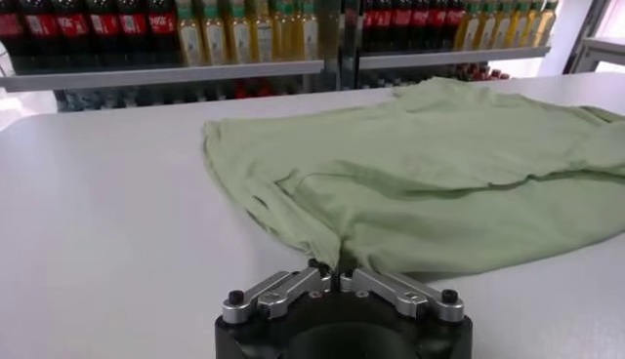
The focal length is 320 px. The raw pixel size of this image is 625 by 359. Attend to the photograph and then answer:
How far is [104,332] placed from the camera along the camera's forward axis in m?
0.20

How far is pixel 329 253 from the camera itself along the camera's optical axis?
0.818 feet

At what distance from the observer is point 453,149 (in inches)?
15.48

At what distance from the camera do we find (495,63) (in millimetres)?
1800

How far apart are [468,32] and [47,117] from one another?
50.71 inches

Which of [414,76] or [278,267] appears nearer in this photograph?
[278,267]

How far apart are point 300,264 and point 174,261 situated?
0.10 metres

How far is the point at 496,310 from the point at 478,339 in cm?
2.9

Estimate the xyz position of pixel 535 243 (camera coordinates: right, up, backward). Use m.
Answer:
(0.186, -0.049, -0.266)

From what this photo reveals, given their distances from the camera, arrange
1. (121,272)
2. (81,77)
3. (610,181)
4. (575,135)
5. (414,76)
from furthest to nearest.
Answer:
(414,76) > (81,77) > (575,135) > (610,181) > (121,272)

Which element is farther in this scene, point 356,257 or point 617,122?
point 617,122

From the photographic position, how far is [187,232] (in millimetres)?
273

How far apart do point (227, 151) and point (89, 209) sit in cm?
14.9

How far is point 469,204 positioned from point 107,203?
0.34 m

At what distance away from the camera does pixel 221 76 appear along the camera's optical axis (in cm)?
98.7

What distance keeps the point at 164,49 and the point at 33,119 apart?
0.56 meters

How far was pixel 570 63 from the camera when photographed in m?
1.26

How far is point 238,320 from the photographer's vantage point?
6.21 inches

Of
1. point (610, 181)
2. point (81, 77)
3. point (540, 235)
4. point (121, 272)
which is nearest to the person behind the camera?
point (121, 272)

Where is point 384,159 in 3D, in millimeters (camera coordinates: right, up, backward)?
(82, 29, -368)

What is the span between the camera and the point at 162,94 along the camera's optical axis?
45.15 inches

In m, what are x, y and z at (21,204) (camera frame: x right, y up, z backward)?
(-0.272, -0.018, -0.299)

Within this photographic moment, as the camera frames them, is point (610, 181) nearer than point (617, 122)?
Yes
